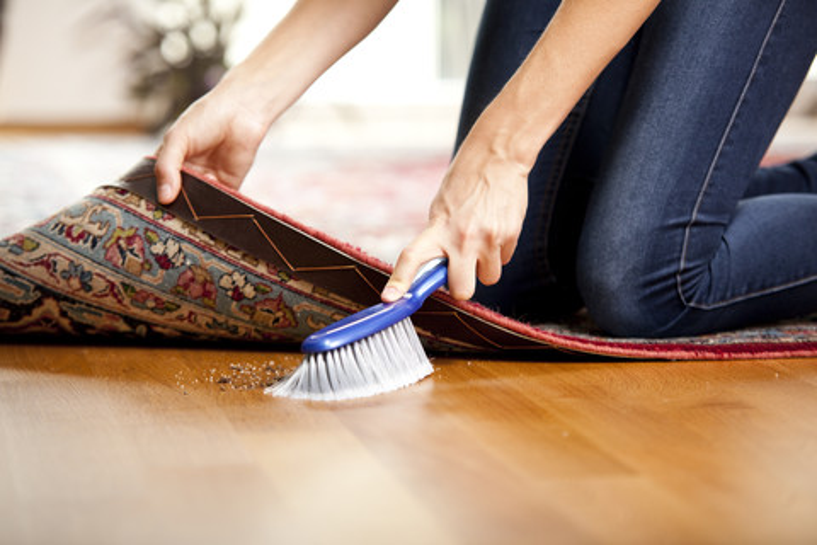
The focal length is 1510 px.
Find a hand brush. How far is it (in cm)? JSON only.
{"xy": [366, 348], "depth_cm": 130.3}
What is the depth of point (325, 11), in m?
1.55
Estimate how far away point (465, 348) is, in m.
1.44
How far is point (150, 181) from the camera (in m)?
1.45
